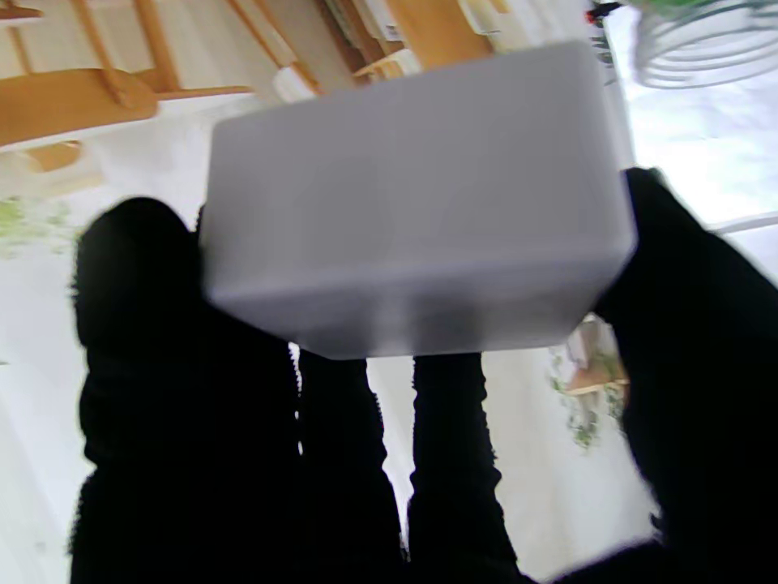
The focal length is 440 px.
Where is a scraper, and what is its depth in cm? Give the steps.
Location: (412, 203)
Opposite edges: (203, 274), (624, 177)
Size in the image = sqrt((624 - 203)**2 + (274 - 177)**2) = 432 px
Real size ~ 6.1 cm
Distance from the camera = focal length * real size / size in the image = 440 * 6.1 / 432 = 6.2 cm
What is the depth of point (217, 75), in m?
0.426
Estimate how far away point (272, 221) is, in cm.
6.7
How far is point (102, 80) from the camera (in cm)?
37.3
